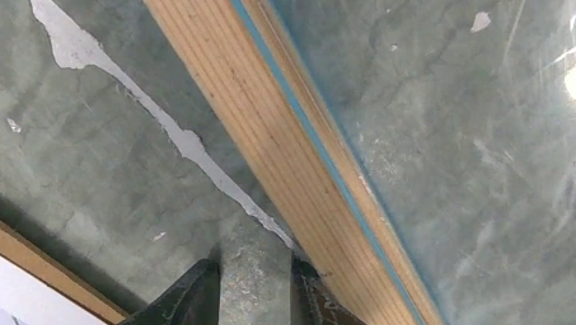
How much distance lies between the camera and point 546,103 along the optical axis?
0.435ft

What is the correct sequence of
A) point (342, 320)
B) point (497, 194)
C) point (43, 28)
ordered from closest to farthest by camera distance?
1. point (342, 320)
2. point (43, 28)
3. point (497, 194)

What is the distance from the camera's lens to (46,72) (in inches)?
4.97

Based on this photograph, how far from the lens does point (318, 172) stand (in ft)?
0.39

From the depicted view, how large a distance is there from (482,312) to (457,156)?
0.05 metres

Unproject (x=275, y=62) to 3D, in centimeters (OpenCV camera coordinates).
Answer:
(-0.3, -2.0, 11.3)

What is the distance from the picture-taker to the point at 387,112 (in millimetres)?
132

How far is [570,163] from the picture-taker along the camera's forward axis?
0.14 meters

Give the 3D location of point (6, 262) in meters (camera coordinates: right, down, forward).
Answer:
(-0.073, 0.026, 0.139)

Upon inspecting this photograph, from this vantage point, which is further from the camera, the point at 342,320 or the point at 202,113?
the point at 202,113

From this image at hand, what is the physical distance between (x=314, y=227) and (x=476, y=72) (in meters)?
0.05

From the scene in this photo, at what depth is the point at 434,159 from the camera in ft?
0.45

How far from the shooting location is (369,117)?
0.435ft

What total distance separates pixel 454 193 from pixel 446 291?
31 mm

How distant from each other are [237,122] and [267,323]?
0.07 meters

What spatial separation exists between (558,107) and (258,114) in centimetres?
7.3

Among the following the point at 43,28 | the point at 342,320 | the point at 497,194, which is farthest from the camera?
the point at 497,194

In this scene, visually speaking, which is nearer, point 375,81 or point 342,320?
point 342,320

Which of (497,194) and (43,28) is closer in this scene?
(43,28)

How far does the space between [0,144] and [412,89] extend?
0.10 meters

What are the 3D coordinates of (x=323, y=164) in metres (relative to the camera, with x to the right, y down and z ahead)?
(0.008, 0.001, 0.117)

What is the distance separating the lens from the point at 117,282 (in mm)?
150

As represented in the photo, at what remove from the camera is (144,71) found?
12.7 cm
